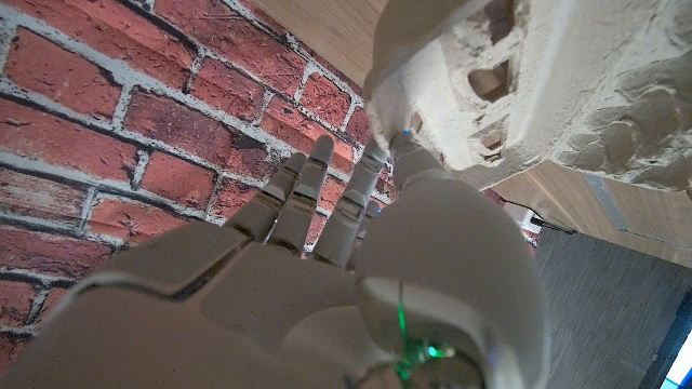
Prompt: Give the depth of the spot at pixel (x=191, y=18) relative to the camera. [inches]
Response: About 12.1 inches.

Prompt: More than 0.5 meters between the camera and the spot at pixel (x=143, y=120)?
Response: No.

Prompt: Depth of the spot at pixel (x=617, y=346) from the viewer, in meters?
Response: About 1.385 meters.

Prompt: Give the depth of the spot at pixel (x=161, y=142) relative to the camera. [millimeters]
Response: About 333 millimeters.

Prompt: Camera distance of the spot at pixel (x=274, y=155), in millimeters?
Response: About 400 millimeters.

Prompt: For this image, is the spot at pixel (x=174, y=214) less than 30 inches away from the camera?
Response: Yes.

